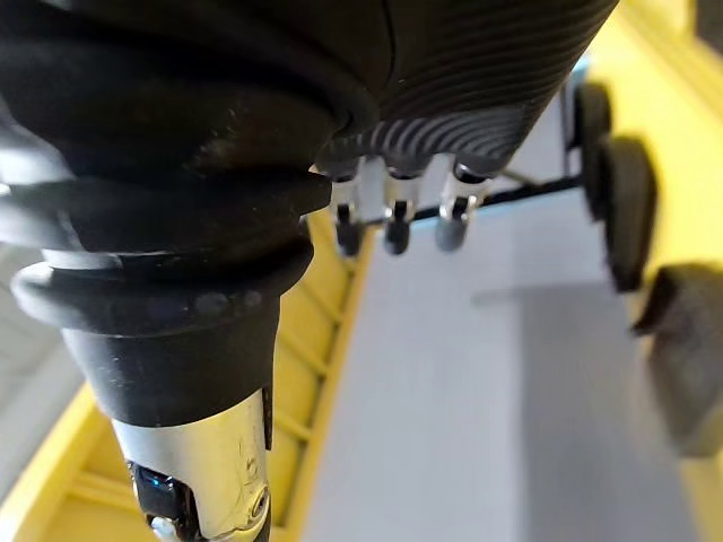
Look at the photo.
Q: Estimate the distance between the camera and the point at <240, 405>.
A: 3.0 inches
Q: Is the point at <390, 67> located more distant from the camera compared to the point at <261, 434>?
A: no
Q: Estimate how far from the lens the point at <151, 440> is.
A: 2.9 inches
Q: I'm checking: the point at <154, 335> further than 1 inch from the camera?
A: yes
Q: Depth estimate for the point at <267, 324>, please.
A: 2.9 inches
